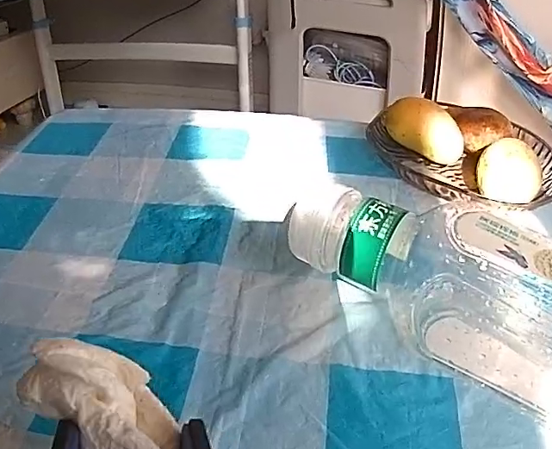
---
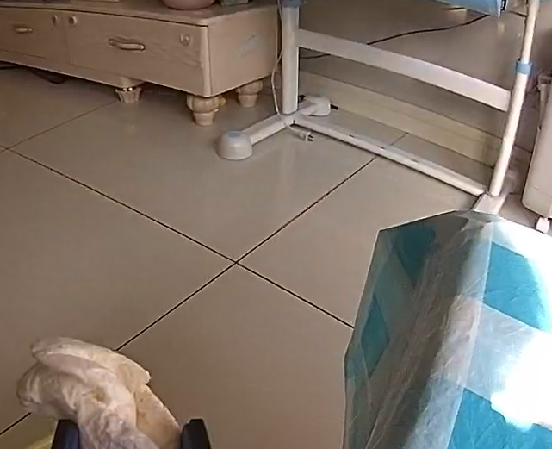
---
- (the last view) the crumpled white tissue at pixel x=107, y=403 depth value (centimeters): 11.3
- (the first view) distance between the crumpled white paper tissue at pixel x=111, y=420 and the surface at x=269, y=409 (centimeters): 9.2
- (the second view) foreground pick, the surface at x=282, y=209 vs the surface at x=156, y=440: surface at x=156, y=440
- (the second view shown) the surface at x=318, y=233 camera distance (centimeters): 102.2
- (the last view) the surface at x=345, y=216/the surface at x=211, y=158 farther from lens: surface at x=211, y=158
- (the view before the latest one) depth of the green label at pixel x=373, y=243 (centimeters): 21.5
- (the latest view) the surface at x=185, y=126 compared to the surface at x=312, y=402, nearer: surface at x=312, y=402
